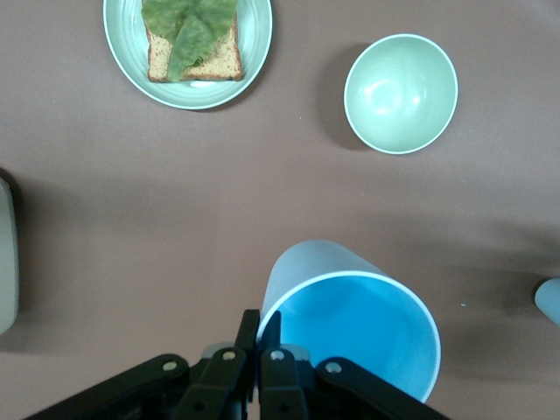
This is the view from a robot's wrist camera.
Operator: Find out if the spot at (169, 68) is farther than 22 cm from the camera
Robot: Yep
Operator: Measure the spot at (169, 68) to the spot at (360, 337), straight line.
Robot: 36.7 cm
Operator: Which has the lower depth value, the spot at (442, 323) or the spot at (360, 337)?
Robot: The spot at (360, 337)
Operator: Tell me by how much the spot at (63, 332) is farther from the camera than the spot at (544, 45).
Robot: 7.8 cm
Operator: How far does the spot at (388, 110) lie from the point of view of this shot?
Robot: 44.0 cm
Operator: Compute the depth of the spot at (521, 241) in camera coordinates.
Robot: 50.0 cm
